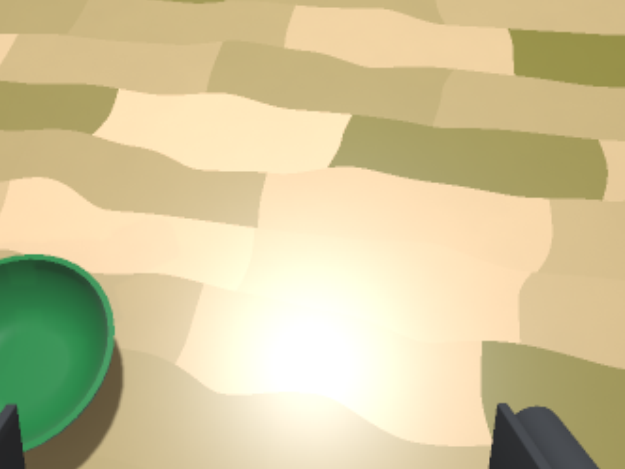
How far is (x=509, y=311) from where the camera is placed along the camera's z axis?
0.31m

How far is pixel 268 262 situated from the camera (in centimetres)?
32.5

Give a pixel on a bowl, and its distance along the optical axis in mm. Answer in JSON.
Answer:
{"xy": [10, 347], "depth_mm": 294}

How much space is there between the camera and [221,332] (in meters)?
0.30

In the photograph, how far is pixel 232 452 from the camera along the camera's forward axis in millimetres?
274

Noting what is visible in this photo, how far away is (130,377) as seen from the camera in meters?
0.29

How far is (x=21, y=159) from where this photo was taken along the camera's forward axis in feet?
1.19

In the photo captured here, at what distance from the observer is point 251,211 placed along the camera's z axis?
1.122 ft

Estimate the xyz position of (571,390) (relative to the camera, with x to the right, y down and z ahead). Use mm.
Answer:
(117, 72, 290)

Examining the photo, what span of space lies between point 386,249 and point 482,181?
0.07m

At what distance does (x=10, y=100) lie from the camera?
1.274 ft

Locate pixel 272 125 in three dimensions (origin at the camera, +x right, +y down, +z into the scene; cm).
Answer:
(-2.6, -6.7, 37.6)
